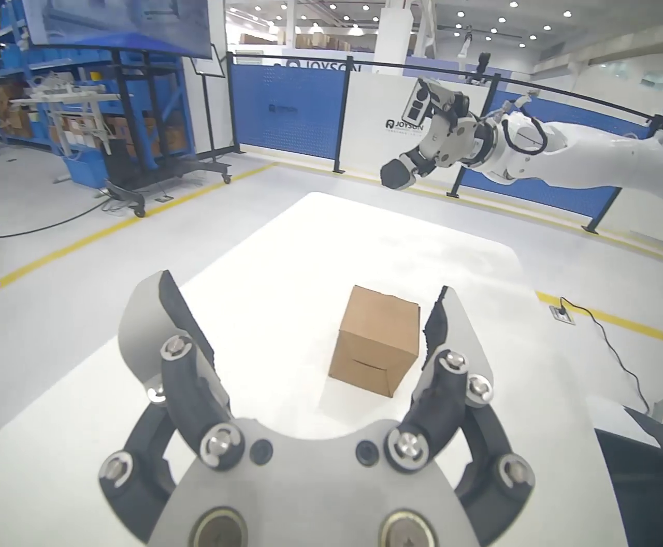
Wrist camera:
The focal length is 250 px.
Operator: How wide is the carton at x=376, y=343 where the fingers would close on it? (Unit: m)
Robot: roughly 0.076 metres
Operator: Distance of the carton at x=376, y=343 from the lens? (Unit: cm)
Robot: roughly 23.5 centimetres
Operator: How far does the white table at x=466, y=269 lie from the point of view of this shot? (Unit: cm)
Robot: roughly 53.1 centimetres
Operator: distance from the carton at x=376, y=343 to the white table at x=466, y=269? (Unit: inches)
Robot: roughly 16.1 inches
